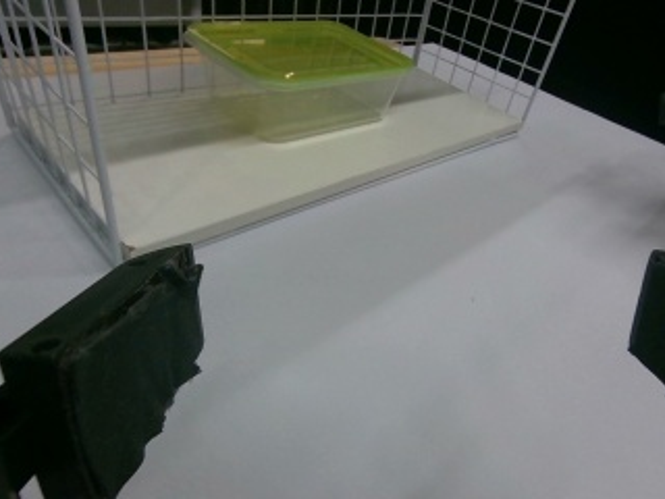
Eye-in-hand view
1. Check whether the distance from the camera to point (483, 129) is below 20 cm. (Y/N)
N.
2. Distance between point (483, 129) and point (346, 354) please
29.1 cm.
3. What is the depth value of point (321, 256)?
25.8 cm.
4. Of point (346, 354) and point (140, 348), which sits deeper in the scene?
Point (346, 354).
5. Is point (574, 235) farther from the camera than point (626, 204), or is it the other way around?
Point (626, 204).
6. Estimate depth: point (651, 244).
32.6 cm.
7. Determine the distance from point (651, 244) to point (140, 348).
37.7 cm.
